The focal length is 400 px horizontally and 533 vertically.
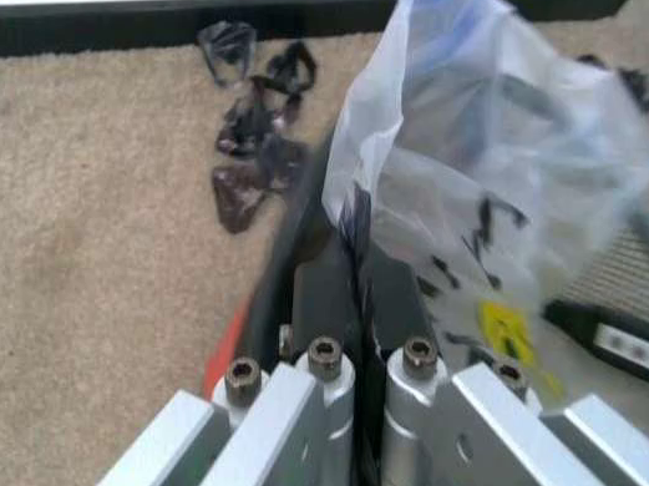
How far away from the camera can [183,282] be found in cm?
40.5

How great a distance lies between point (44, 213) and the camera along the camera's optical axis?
39.1 cm

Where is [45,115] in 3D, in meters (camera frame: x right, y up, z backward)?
(-0.303, 0.104, -0.422)

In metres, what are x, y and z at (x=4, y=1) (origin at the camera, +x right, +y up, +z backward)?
(-0.323, 0.182, -0.391)

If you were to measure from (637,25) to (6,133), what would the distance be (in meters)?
0.917

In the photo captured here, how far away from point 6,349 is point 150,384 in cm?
12.7

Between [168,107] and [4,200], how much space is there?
0.179 meters

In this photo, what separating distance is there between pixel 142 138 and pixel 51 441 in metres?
0.243

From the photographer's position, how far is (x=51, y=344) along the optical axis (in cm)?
35.7

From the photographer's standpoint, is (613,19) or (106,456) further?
(613,19)

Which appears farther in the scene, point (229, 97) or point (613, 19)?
point (613, 19)

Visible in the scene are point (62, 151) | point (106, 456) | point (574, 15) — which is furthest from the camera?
point (574, 15)

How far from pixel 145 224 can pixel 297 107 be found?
20.7 centimetres

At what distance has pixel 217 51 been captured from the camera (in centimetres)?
47.8

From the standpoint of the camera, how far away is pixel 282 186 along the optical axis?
17.90 inches

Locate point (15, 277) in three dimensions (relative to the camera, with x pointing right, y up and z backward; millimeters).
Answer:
(-294, -24, -367)

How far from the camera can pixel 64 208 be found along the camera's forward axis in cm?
39.8

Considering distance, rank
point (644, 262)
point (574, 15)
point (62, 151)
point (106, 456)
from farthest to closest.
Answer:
point (574, 15), point (62, 151), point (106, 456), point (644, 262)

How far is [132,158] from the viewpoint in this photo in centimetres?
43.0

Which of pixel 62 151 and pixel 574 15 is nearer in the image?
pixel 62 151

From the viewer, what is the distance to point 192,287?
1.328 ft

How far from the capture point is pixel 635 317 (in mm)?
202
